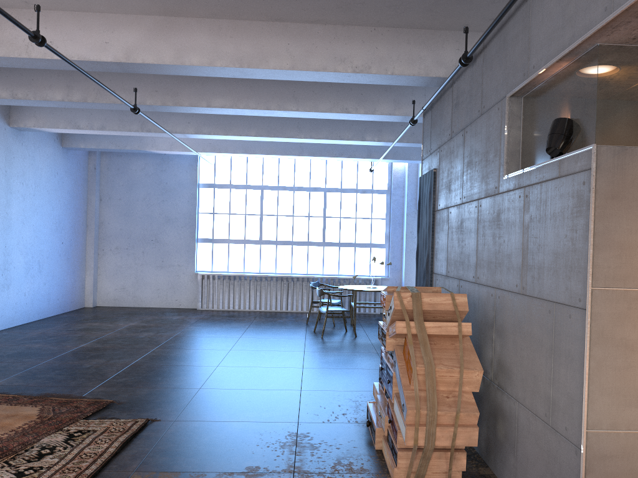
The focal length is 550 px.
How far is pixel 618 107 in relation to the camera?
2.90 m

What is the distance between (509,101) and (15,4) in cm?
505

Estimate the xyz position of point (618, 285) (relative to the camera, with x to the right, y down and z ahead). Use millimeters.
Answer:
(1357, 172, 2707)

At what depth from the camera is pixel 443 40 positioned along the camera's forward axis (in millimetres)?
5959

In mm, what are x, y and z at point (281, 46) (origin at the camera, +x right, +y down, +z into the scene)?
(-653, -2173, 5870)

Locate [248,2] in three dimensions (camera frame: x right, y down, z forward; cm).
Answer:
(-92, -244, 540)

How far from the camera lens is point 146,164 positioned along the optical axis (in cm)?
1305

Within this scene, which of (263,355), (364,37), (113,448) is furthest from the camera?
(263,355)

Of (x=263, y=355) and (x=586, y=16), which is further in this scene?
(x=263, y=355)

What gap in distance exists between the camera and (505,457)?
12.3 feet

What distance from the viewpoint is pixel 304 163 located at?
13362 mm

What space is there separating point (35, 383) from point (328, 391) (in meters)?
3.21

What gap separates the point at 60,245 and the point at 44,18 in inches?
266

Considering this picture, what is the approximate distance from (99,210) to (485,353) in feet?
36.9

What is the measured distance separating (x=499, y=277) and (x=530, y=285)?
577 mm

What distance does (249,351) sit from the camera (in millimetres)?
8127

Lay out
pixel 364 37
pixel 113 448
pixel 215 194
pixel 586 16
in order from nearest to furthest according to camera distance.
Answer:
1. pixel 586 16
2. pixel 113 448
3. pixel 364 37
4. pixel 215 194

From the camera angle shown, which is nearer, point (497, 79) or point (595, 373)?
point (595, 373)

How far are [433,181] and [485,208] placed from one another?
1902 mm

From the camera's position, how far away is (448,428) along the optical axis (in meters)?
3.48

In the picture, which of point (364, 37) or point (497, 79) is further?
point (364, 37)

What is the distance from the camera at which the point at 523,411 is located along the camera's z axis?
348 cm

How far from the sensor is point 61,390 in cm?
579
